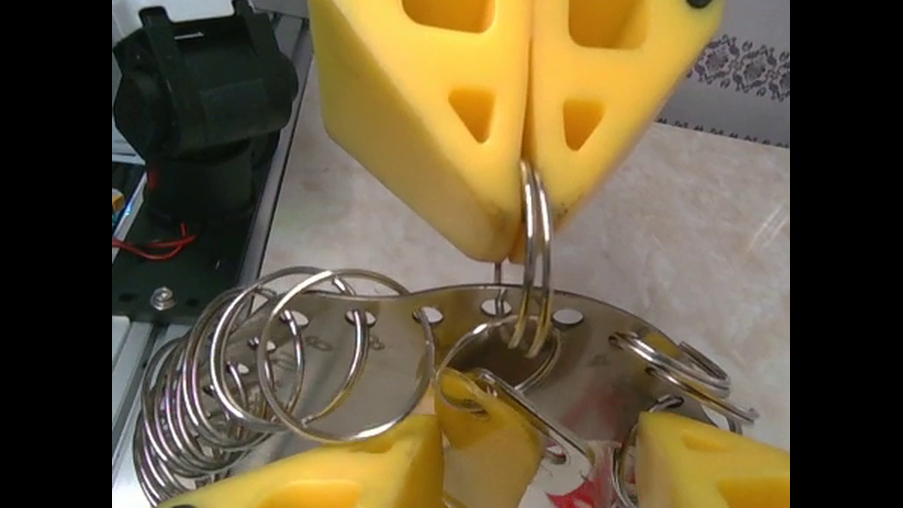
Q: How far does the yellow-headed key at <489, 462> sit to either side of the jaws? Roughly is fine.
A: 1cm to the left
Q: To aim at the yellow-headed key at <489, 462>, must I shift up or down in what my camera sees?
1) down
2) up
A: 1
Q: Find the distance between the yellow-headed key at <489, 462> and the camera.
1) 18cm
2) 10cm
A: 2
